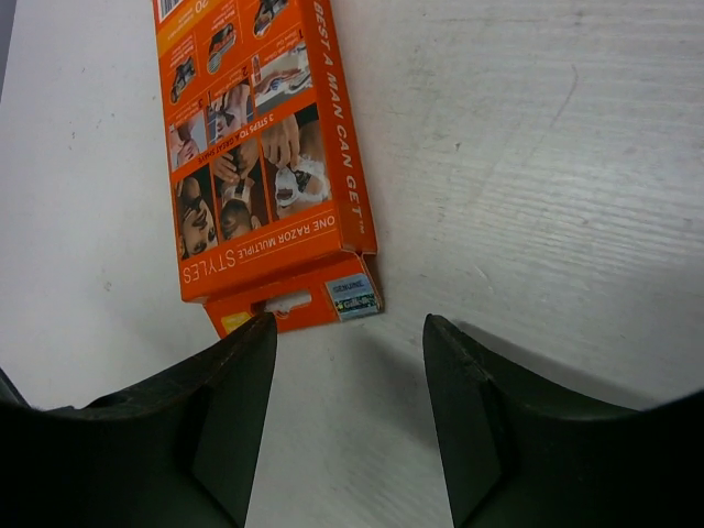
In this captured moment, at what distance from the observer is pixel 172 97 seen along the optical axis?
0.725 ft

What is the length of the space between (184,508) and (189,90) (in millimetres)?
195

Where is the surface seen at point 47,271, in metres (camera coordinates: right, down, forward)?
(-0.250, 0.007, 0.355)

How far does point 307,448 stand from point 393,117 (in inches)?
5.74

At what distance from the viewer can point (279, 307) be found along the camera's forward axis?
0.642 feet

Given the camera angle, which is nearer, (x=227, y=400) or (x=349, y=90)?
(x=227, y=400)

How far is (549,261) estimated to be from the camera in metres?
0.138

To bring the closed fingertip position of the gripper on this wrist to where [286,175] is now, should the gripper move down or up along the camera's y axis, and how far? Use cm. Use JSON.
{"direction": "up", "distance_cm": 5.3}

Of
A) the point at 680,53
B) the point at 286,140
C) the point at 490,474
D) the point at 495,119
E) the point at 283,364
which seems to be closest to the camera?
the point at 490,474

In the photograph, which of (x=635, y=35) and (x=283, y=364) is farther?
(x=283, y=364)

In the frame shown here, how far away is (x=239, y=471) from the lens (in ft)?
0.342

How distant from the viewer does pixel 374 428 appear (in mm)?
171

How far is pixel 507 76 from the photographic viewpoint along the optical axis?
0.488 ft

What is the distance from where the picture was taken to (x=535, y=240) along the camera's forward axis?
141 millimetres

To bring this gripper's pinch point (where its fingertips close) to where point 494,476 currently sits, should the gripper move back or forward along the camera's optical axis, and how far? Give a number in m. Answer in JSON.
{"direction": "back", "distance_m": 0.076}

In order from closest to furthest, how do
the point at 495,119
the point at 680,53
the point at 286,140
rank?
the point at 680,53
the point at 495,119
the point at 286,140

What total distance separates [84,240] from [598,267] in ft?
1.097

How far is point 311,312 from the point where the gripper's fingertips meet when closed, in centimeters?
3.8

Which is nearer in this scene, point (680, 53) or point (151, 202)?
point (680, 53)

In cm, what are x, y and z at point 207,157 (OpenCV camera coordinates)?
(-6.6, -4.9, 20.1)

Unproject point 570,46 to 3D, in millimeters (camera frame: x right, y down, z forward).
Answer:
(71, -70, 138)

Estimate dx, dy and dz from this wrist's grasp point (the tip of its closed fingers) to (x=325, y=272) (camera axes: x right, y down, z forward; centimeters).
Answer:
(-0.7, -1.5, 2.5)

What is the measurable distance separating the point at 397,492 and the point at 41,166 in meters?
0.397

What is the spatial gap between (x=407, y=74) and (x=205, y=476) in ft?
0.508

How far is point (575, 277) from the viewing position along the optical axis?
5.27 inches

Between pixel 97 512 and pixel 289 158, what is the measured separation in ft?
0.454

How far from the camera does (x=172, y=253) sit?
255mm
